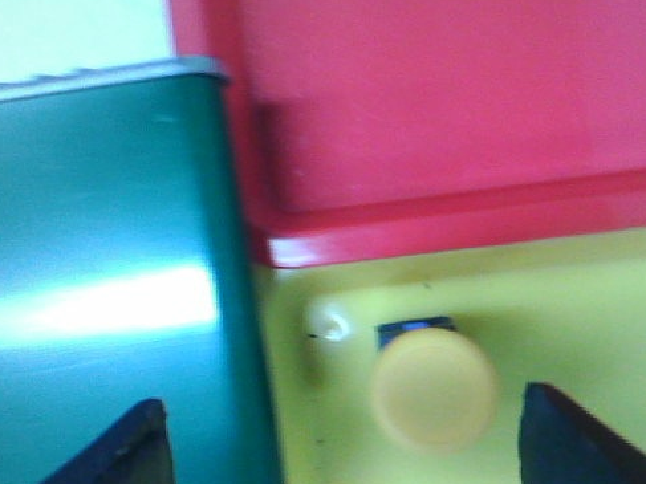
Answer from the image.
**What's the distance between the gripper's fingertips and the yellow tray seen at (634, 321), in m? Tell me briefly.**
The yellow tray sits 0.188 meters from the gripper's fingertips.

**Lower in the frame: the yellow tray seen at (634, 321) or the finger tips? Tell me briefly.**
The finger tips are lower in the frame.

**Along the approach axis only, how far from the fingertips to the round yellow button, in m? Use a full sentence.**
Ignoring sideways offset, the round yellow button is ahead of the fingertips along the approach axis by 0.069 meters.

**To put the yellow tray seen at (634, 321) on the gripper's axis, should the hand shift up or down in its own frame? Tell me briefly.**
Go down.

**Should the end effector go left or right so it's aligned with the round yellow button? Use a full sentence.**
Compared with the jaws, the round yellow button is off to the right.

